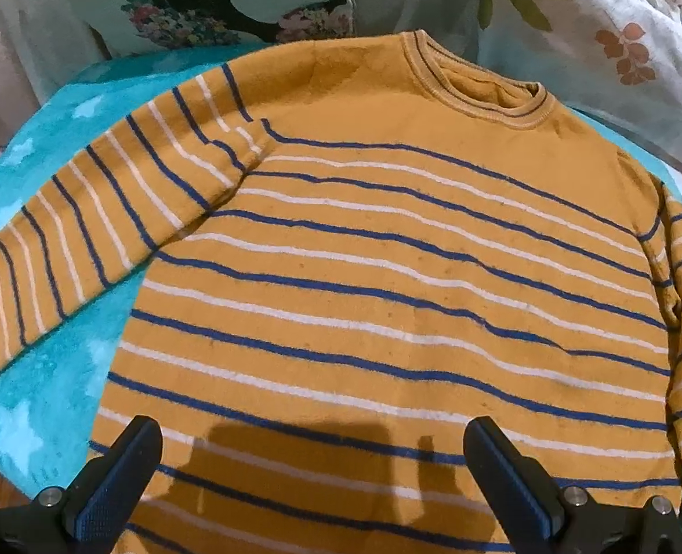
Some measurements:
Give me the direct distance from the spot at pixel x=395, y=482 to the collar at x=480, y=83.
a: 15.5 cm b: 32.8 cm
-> b
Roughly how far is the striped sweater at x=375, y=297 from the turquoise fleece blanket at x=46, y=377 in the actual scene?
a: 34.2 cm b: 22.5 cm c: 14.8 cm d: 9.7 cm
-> b
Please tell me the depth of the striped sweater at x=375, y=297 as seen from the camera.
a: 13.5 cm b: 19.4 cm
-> b
